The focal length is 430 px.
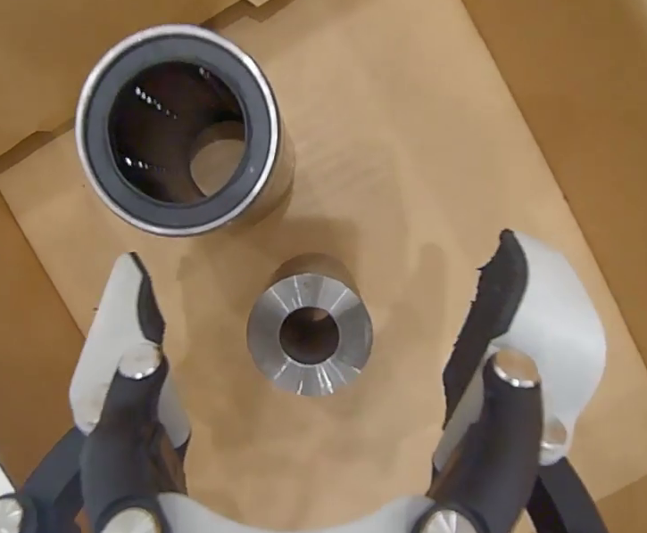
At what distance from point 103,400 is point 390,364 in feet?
0.392

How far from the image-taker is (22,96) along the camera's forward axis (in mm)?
144

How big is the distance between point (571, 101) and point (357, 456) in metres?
0.157

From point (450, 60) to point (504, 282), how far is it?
0.104 metres

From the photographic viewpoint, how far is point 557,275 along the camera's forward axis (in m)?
0.093

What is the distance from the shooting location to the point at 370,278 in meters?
0.173

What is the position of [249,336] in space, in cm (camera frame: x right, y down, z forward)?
(-2.3, 2.1, 12.8)

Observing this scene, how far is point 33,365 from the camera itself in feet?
0.479

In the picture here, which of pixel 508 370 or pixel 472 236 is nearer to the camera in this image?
pixel 508 370

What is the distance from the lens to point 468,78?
0.160 meters

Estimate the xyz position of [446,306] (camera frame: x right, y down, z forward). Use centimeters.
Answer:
(4.8, 1.6, 17.3)

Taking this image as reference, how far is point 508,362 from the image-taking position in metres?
0.082

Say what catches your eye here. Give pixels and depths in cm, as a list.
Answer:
- small steel bushing [307, 334]: 13.3 cm
- larger dark hollow cylinder [179, 142]: 15.1 cm

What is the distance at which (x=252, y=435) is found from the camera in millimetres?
185

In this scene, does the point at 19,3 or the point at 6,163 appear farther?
the point at 6,163

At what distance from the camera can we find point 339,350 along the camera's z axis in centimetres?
12.5

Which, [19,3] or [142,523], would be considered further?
[19,3]

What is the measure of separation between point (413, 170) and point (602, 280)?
0.087 m
